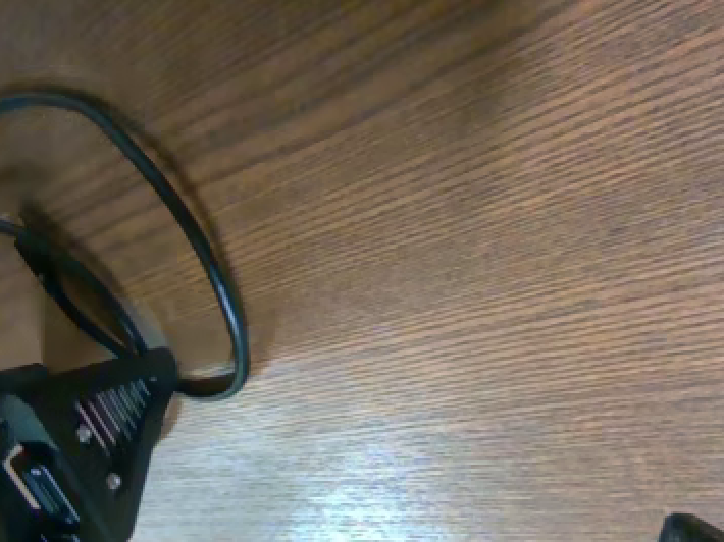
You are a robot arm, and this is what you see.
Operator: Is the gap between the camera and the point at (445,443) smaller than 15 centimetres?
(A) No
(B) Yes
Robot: (A)
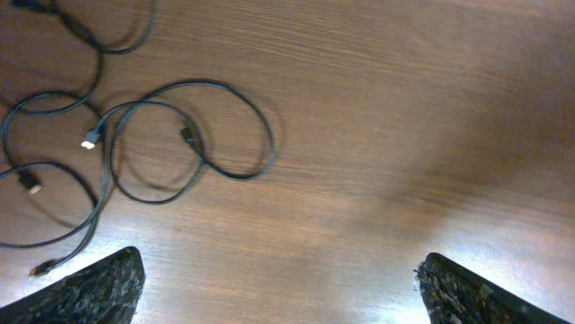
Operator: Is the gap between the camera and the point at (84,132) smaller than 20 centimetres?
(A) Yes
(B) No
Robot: (B)
